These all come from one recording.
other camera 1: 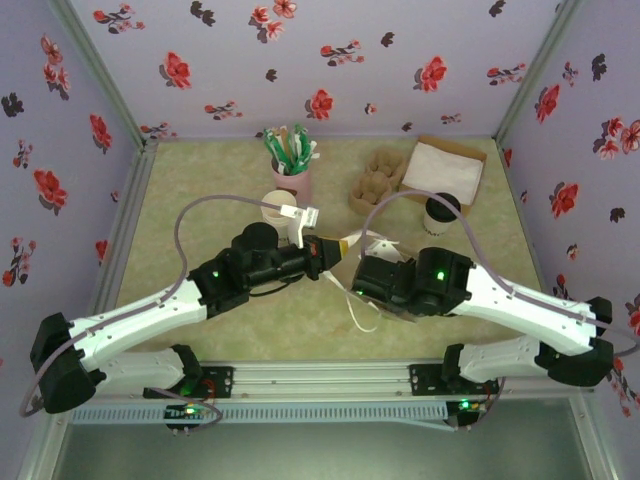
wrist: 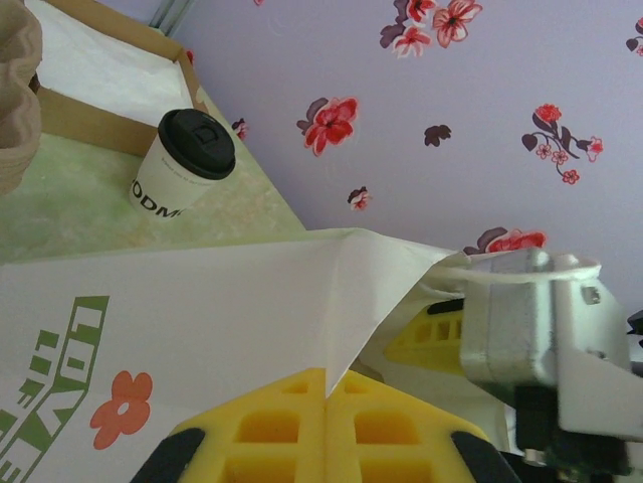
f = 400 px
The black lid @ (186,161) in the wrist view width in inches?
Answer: About 3.4 in, judging by the image.
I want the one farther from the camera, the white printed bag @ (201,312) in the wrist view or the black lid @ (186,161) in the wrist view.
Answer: It would be the black lid.
